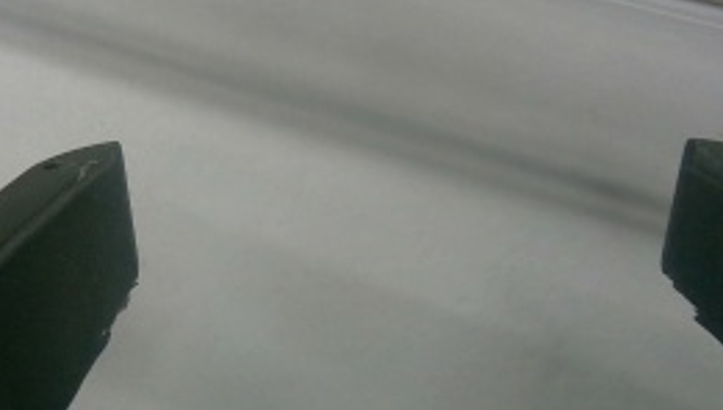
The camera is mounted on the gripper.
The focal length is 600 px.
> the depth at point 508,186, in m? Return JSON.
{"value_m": 0.136}
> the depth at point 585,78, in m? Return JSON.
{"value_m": 0.148}
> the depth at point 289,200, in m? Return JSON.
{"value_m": 0.133}
